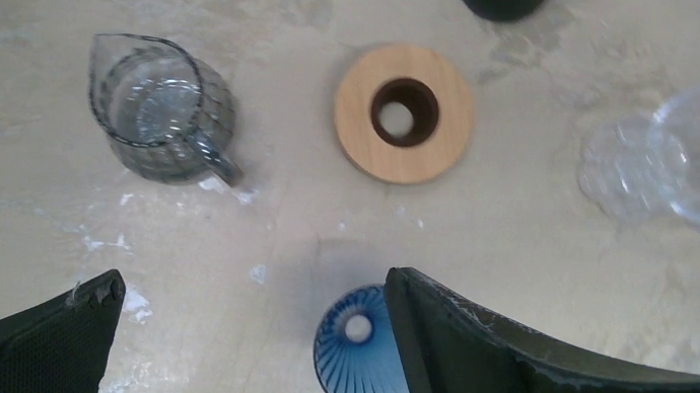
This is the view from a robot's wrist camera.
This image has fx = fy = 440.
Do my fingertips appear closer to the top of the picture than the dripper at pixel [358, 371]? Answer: yes
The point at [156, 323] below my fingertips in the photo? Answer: yes
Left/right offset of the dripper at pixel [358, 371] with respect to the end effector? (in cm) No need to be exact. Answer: 7cm right
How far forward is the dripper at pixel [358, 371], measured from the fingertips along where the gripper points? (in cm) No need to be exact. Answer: 5cm
